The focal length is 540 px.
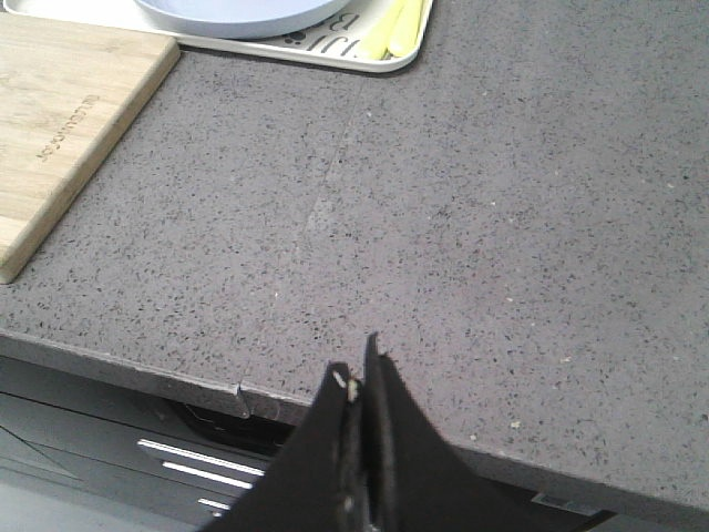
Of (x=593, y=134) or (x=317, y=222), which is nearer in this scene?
(x=317, y=222)

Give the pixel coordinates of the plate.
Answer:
(238, 14)

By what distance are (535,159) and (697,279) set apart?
12.6 centimetres

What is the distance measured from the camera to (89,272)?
329 millimetres

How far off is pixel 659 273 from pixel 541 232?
0.07m

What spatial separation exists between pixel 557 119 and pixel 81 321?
351 millimetres

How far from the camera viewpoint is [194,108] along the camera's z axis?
0.42 meters

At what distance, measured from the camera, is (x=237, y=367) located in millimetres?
292

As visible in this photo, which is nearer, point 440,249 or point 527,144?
point 440,249

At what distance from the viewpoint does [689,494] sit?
0.831 ft

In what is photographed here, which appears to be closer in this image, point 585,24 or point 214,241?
point 214,241

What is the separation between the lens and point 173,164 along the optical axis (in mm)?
383

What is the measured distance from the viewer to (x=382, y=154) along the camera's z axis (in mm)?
386

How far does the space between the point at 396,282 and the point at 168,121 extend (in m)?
0.22

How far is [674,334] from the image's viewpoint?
0.30 metres

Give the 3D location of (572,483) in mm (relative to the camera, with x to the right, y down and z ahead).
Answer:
(106, 110, 263)

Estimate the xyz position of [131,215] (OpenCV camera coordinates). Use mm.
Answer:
(-142, -24, 355)

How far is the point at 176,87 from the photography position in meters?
0.43
